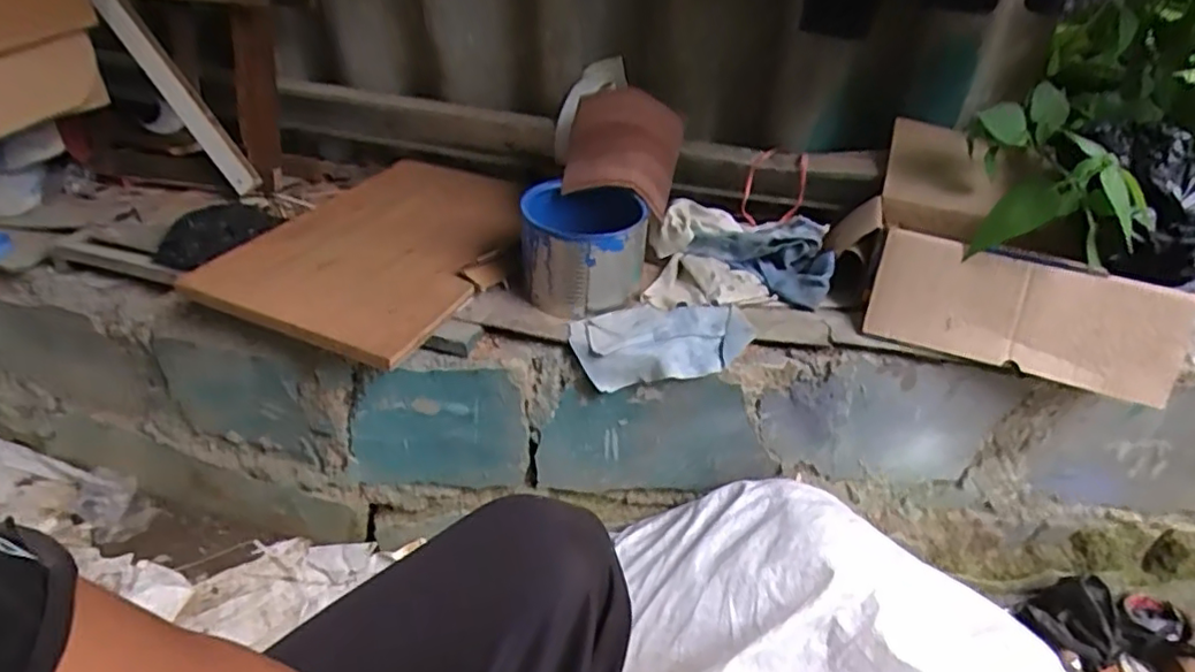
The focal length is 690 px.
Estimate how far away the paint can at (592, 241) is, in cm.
87.4
